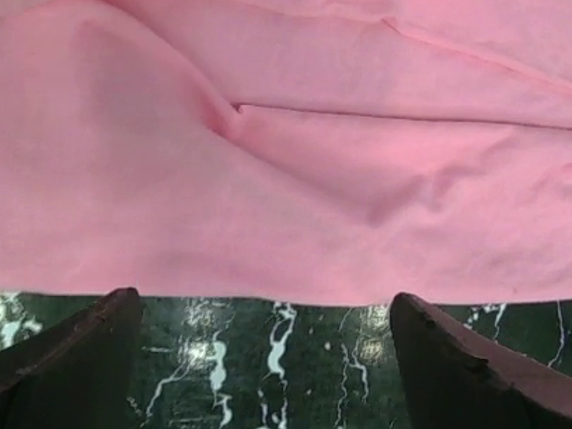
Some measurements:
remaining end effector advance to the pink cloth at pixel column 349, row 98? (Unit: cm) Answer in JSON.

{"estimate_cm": 15}

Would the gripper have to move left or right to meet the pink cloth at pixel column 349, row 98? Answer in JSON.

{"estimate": "right"}

